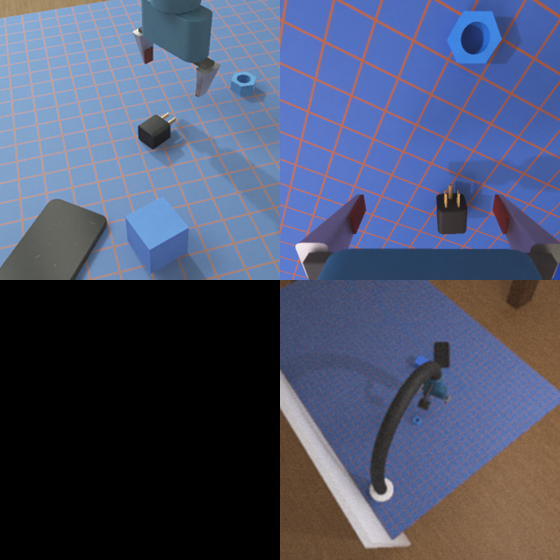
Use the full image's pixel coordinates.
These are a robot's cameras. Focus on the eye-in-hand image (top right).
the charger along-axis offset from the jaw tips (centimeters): 3.2
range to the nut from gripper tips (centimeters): 12.8
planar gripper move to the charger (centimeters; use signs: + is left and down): (-2.2, 4.1)
